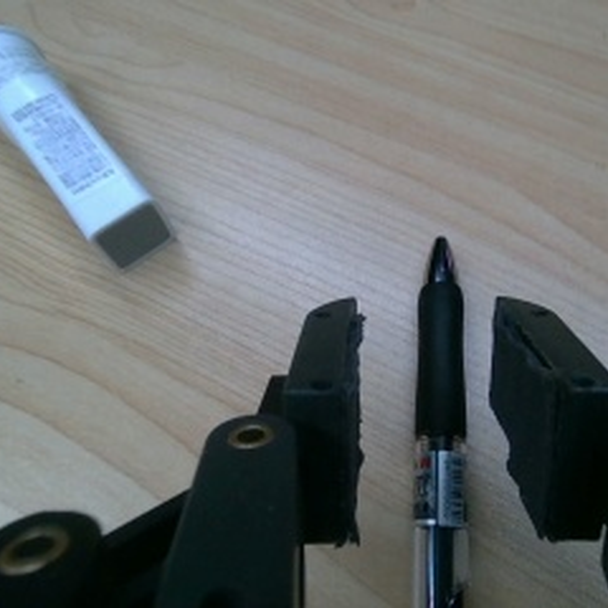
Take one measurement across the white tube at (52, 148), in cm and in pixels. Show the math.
True size ≈ 1.8 cm
Edge pixels: (33, 164), (87, 121)
Size in pixels = √((87 - 33)² + (164 - 121)²) = 69 px
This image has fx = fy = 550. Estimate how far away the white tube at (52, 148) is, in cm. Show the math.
Distance from the camera = focal length × true size / size in pixels = 550 × 1.8 / 69 = 14.3 cm
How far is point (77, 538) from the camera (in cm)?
5.6
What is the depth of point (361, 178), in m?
0.167
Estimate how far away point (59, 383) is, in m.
0.141
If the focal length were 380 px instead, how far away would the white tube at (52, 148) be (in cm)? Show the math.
Distance from the camera = focal length × true size / size in pixels = 380 × 1.8 / 69 = 9.9 cm
